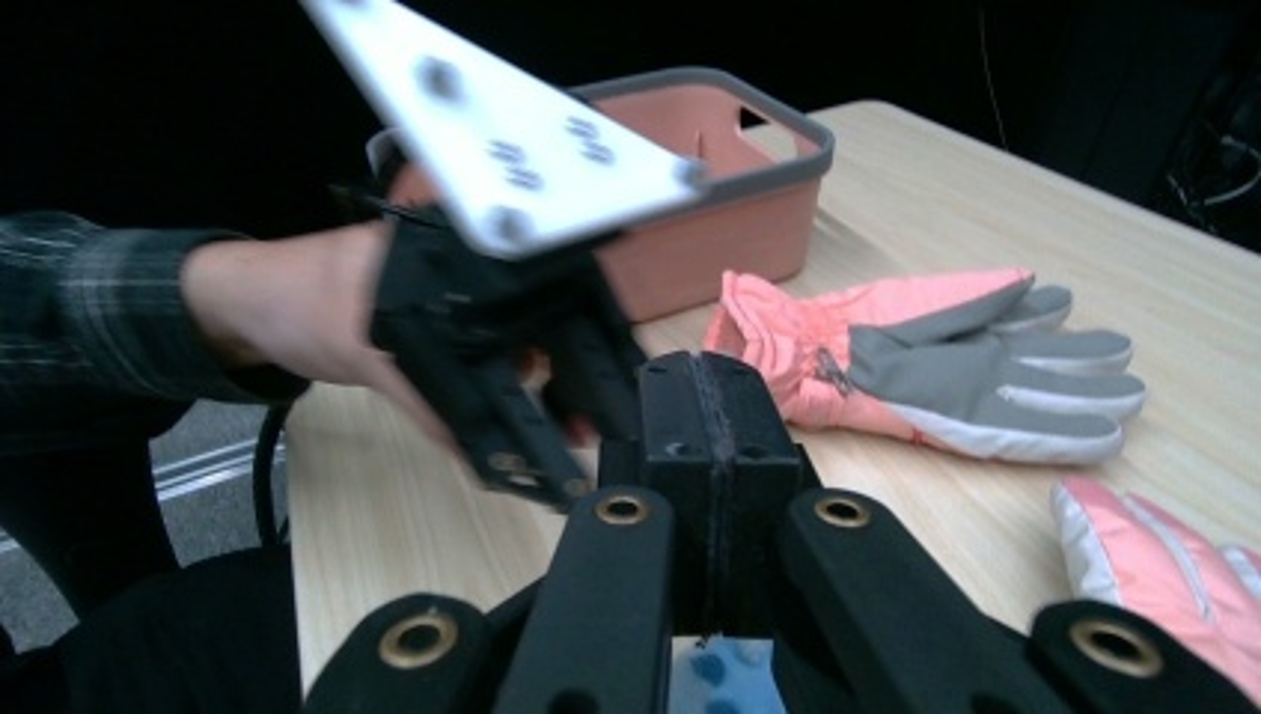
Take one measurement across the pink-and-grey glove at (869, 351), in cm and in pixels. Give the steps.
Actual span ≈ 21.0 cm
Endpoints: (706, 336), (1132, 375)
Span in the image = √((1132 − 706)² + (375 − 336)²) = 428 px
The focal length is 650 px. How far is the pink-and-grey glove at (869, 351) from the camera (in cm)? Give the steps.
Depth = focal length × actual span / span in the image = 650 × 21.0 / 428 = 31.9 cm
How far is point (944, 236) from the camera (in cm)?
46.4
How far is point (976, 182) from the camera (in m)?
0.522
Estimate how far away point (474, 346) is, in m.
0.183
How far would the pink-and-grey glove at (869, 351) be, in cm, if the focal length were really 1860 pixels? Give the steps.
Depth = focal length × actual span / span in the image = 1860 × 21.0 / 428 = 91.3 cm
